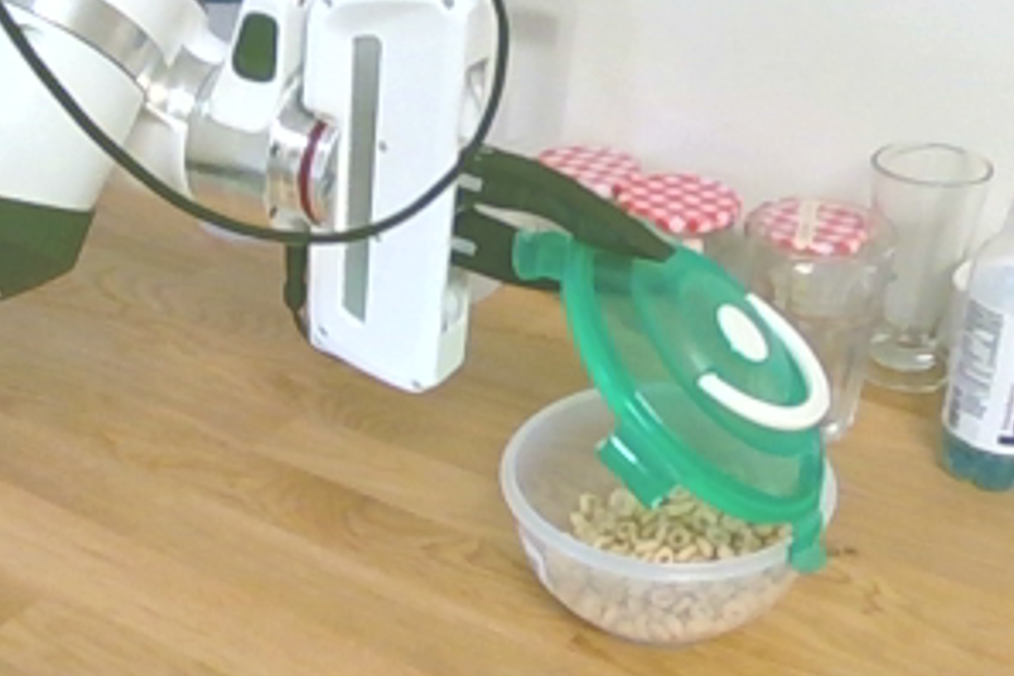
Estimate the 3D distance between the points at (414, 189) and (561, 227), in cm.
7.0
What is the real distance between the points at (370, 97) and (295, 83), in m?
0.034
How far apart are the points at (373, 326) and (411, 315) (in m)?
0.024
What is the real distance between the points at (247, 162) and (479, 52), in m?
0.117
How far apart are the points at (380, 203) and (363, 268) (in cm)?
3.7
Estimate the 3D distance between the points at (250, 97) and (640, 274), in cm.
19.1
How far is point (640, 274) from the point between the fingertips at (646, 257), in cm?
0.9
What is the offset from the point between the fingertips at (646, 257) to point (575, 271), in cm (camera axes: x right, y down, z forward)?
-3.1, 0.6, 0.6
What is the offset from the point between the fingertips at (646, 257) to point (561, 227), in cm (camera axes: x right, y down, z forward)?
-3.8, -1.3, -0.1
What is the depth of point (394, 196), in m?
0.607
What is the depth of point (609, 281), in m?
0.585
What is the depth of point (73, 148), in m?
0.554
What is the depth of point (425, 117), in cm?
58.1
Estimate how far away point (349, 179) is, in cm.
61.7
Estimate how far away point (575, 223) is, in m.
0.580
